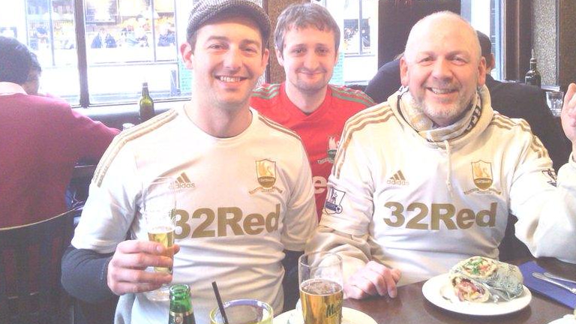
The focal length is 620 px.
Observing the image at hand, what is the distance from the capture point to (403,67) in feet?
6.71

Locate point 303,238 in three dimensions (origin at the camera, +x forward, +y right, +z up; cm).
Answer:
(190, 5, -23)

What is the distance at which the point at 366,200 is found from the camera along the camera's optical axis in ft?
6.33

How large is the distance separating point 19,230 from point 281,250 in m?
0.80

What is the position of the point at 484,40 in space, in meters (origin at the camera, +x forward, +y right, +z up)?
(3.12, 1.00, 0.62)

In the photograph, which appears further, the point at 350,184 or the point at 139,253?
the point at 350,184

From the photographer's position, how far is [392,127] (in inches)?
78.9

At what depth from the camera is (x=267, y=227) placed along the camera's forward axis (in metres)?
1.79

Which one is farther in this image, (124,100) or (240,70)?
(124,100)

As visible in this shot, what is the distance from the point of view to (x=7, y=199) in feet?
8.38

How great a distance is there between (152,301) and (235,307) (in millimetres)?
656

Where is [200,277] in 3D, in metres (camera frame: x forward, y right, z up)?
(1.72, -0.24, -0.32)

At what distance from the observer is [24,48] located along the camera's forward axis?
9.40ft

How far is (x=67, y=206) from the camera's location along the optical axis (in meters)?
2.99

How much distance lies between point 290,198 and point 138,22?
9.60 feet

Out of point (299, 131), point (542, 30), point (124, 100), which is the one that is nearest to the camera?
point (299, 131)

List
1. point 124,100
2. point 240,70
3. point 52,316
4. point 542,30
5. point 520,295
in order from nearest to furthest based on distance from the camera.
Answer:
point 520,295 → point 240,70 → point 52,316 → point 124,100 → point 542,30

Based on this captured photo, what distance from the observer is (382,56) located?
4.43 metres

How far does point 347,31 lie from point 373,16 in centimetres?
41

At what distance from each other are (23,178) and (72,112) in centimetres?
35

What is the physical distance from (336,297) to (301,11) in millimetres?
1760

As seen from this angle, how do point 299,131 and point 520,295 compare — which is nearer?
point 520,295

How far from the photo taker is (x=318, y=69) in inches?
101
